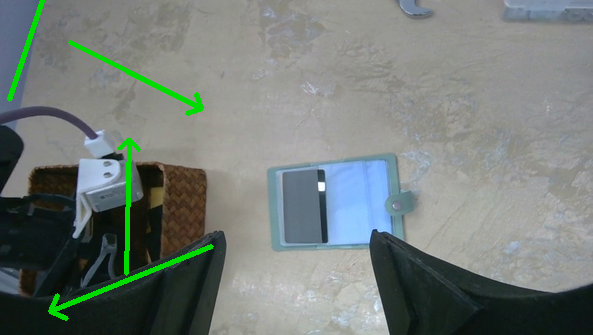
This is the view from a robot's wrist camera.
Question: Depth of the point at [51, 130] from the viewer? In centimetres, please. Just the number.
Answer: 56.6

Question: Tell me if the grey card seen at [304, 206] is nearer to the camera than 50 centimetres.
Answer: yes

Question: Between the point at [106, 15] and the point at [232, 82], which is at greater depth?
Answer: point at [106, 15]

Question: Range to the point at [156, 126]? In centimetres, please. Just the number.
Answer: 47.7

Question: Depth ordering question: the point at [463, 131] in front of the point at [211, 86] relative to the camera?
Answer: yes

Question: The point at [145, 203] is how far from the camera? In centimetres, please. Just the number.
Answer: 45.9

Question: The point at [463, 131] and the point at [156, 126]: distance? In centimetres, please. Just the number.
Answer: 43.2

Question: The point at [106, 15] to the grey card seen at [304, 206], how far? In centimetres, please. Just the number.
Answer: 51.8

